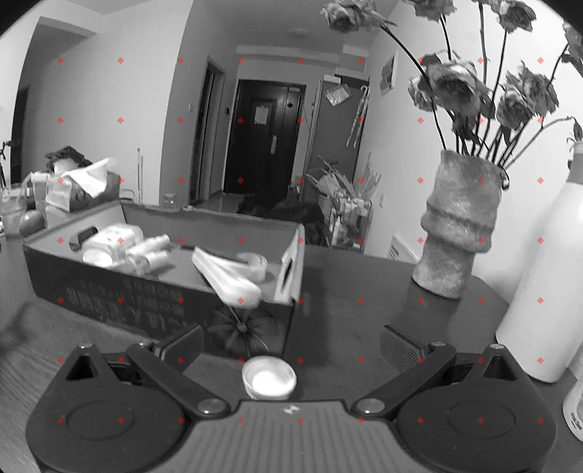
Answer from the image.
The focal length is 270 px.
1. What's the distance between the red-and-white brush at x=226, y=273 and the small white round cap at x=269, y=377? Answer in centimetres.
8.7 cm
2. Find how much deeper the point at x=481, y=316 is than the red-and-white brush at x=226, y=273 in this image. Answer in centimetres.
17.9 cm
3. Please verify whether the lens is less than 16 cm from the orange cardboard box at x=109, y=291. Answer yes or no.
No
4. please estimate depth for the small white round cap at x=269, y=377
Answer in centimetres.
19.7 cm
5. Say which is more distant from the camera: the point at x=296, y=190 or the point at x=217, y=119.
The point at x=296, y=190
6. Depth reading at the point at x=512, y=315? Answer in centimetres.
27.7 cm
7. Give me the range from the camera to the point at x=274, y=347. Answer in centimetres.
21.7 cm
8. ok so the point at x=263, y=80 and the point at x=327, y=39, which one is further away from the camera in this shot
The point at x=263, y=80
